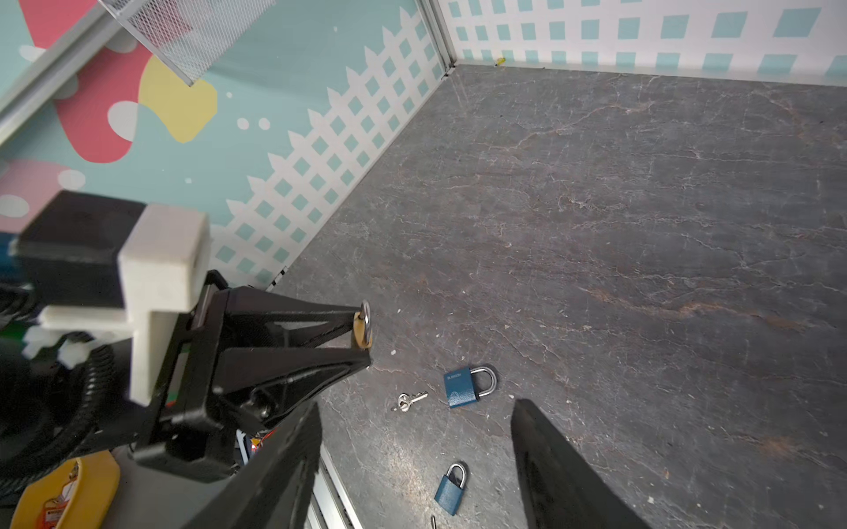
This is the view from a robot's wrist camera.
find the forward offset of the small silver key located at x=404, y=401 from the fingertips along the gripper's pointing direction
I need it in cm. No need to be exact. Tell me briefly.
21 centimetres more.
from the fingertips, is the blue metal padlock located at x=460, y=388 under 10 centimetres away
No.
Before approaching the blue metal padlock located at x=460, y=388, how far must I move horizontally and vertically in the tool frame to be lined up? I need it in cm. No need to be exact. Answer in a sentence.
Go 6 centimetres right and 21 centimetres down.
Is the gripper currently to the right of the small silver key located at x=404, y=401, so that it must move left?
Yes.
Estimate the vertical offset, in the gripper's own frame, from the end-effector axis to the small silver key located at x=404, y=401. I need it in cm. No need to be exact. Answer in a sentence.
It's 25 centimetres down in the gripper's frame.
